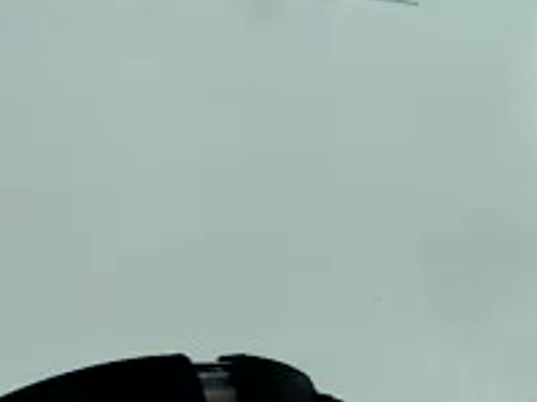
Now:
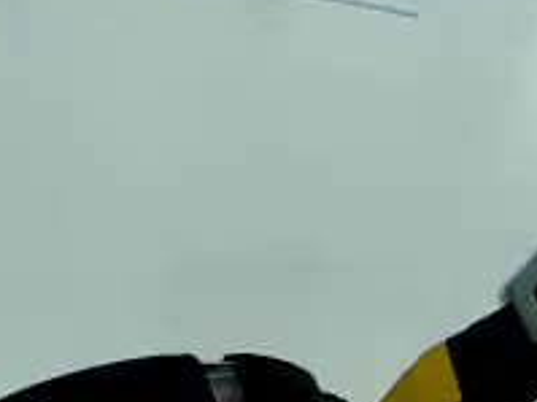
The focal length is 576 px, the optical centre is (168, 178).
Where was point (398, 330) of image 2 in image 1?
[409, 321]
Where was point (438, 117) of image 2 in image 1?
[442, 104]
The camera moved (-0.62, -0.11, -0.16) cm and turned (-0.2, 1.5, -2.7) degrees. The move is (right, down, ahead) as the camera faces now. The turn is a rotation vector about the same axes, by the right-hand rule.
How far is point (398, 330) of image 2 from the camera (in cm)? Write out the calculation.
In image 1: (409, 321)
Lens distortion: too large to triangulate
Depth ≈ 20.6 cm
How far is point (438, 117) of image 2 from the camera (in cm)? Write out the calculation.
In image 1: (442, 104)
Lens distortion: too large to triangulate
Depth ≈ 36.0 cm
